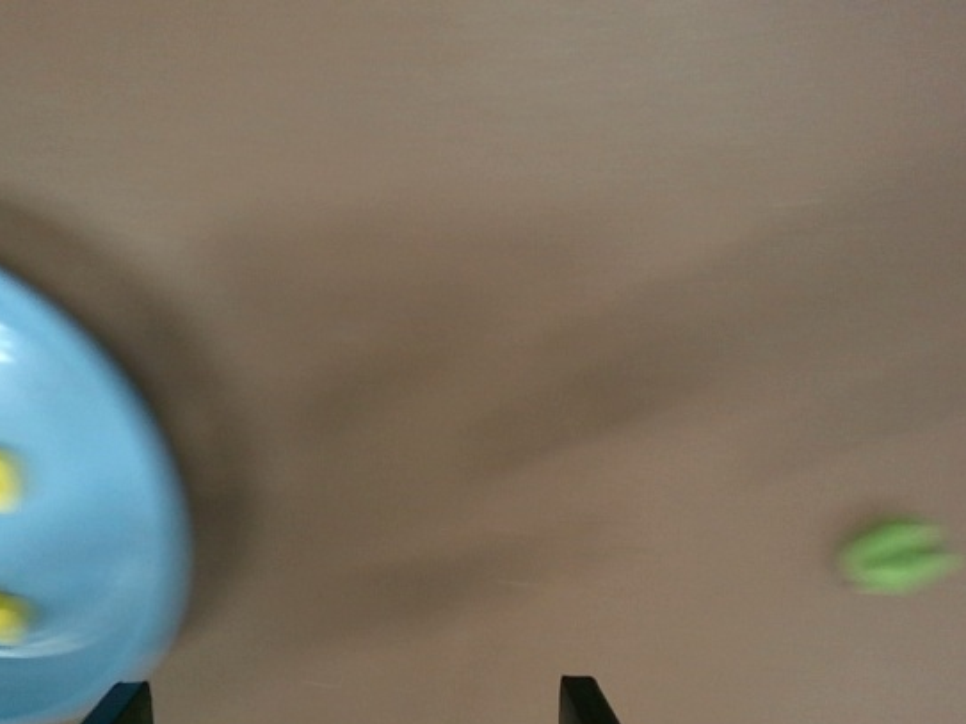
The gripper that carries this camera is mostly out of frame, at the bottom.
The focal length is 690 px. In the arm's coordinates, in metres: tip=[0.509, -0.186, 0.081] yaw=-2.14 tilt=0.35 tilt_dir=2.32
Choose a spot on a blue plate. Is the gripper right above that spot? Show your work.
Blue plate: at (9, 523)
Going straight down, the gripper lands at: (396, 503)
Offset right in the picture ≈ -0.144 m
Offset up in the picture ≈ -0.008 m
Picture right, in the arm's axes = (cos(yaw), sin(yaw)) = (cos(-2.14), sin(-2.14)) = (-0.539, -0.842)
Picture up, in the arm's axes = (-sin(yaw), cos(yaw)) = (0.842, -0.539)
Move = offset right × picture right + offset up × picture up = -0.144 × (-0.539, -0.842) + (-0.008) × (0.842, -0.539) = (0.071, 0.126) m
New position = tip + move = (0.509, -0.186) + (0.071, 0.126) = (0.580, -0.060) m
Distance to move = √(0.071² + 0.126²) = 0.145 m
Lined up (within 0.02 m)? 0.145 ≥ 0.02, so no
